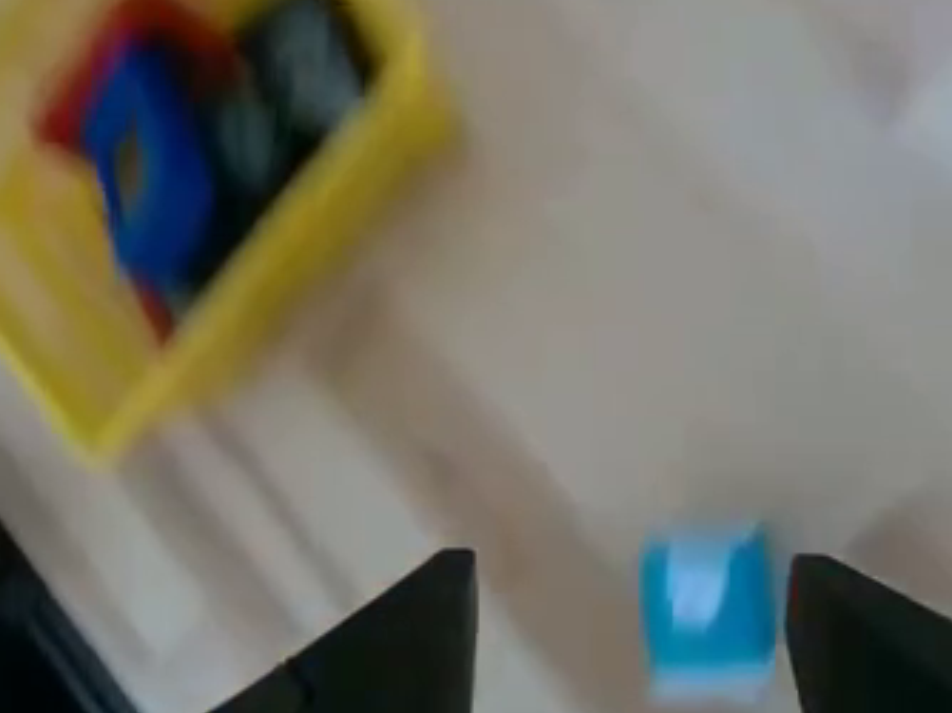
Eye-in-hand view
The in-plane displacement between the gripper axis and the blue block near x=711, y=614 amounts to 2.9 cm right and 6.5 cm down.
Projected onto the approach axis, the distance from the fingertips to the blue block near x=711, y=614 comes to 10.1 cm.
